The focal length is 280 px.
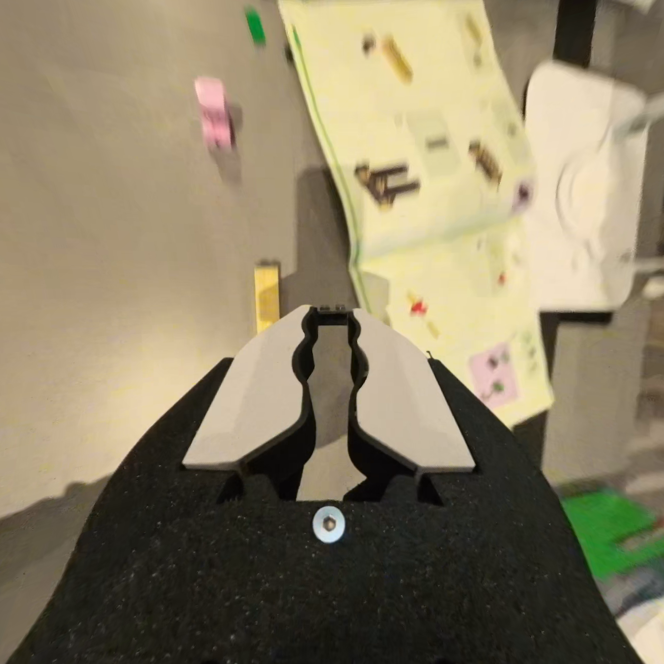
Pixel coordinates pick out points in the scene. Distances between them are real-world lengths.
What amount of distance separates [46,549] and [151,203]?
0.24m

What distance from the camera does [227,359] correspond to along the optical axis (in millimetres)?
94

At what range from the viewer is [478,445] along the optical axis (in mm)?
67

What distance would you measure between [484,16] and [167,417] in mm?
372

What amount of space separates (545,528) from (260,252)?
202 millimetres

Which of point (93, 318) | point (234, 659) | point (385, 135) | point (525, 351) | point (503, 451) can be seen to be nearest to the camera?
point (234, 659)

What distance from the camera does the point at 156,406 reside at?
193 millimetres

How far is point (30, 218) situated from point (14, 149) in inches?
1.51

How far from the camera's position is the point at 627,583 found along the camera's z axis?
9.20 inches

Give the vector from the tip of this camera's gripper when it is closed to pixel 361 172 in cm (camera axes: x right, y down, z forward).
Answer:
(2.1, -10.4, 5.5)

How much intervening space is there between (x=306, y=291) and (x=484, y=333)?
6.83 inches

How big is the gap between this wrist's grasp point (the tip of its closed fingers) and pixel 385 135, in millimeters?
156

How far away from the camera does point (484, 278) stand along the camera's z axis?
0.839ft

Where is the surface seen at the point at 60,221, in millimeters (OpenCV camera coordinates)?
(-165, -67, 169)

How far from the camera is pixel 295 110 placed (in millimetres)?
202

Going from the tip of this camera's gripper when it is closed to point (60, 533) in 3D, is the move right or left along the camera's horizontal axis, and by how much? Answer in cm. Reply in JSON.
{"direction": "left", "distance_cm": 17.9}

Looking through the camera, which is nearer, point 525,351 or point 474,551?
point 474,551

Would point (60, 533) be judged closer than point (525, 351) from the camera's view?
Yes

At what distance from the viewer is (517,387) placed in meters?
0.28

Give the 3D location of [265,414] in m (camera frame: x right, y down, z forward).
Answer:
(-0.018, 0.022, 0.074)

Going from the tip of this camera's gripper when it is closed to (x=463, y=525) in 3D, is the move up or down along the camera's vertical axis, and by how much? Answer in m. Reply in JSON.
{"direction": "down", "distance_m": 0.044}

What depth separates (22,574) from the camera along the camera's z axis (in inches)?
7.07

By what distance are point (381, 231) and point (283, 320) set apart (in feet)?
0.42

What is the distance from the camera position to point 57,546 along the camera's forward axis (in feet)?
0.60

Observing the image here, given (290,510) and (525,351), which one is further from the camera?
(525,351)

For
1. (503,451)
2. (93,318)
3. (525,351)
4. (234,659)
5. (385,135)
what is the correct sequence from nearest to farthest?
(234,659) < (503,451) < (93,318) < (385,135) < (525,351)

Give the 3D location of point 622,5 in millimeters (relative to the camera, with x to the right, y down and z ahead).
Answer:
(290, -327, 278)
